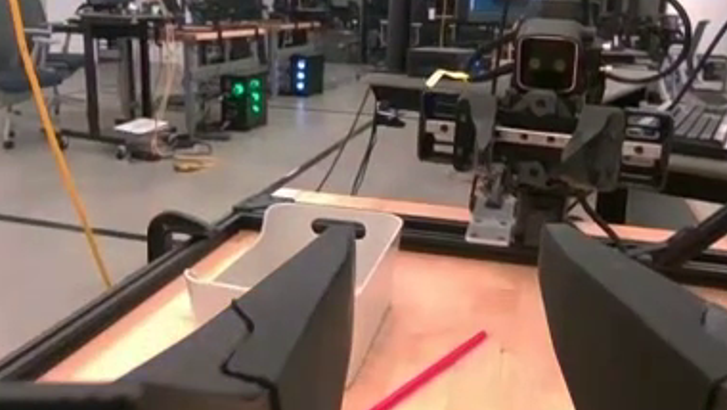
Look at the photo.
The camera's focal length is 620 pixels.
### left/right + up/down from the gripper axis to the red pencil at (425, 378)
right by 0.4 inches and down by 10.9 inches

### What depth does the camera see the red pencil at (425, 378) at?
approximately 19.0 inches

